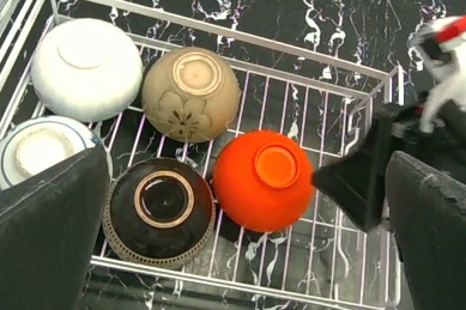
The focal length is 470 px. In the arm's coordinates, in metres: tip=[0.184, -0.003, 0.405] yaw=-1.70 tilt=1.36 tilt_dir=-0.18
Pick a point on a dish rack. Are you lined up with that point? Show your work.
Dish rack: at (322, 262)
Going straight down, the gripper lands at: (154, 285)
Gap right in the picture ~ 0.189 m
Gap up in the picture ~ 0.032 m
Picture right, in the arm's axes = (cos(yaw), sin(yaw)) = (cos(-1.70), sin(-1.70)) = (-0.129, -0.992)
Picture up, in the arm's axes = (-sin(yaw), cos(yaw)) = (0.992, -0.129)
Move = gap right * picture right + gap up * picture up = 0.189 * (-0.129, -0.992) + 0.032 * (0.992, -0.129) = (0.007, -0.192) m
Target = tip + move = (0.184, -0.003) + (0.007, -0.192) = (0.191, -0.195) m
Distance to move = sqrt(0.007**2 + (-0.192)**2) = 0.192 m
Lined up (within 0.02 m)? 0.192 >= 0.02, so no
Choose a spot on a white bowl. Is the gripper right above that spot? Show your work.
White bowl: at (88, 65)
Going straight down, the gripper lands at: (154, 285)
Gap right in the picture ~ -0.093 m
Gap up in the picture ~ 0.190 m
Picture right, in the arm's axes = (cos(yaw), sin(yaw)) = (cos(-1.70), sin(-1.70)) = (-0.129, -0.992)
Picture up, in the arm's axes = (-sin(yaw), cos(yaw)) = (0.992, -0.129)
Move = gap right * picture right + gap up * picture up = -0.093 * (-0.129, -0.992) + 0.190 * (0.992, -0.129) = (0.200, 0.068) m
Target = tip + move = (0.184, -0.003) + (0.200, 0.068) = (0.384, 0.065) m
Distance to move = sqrt(0.200**2 + 0.068**2) = 0.211 m
Lined up (within 0.02 m)? 0.211 >= 0.02, so no
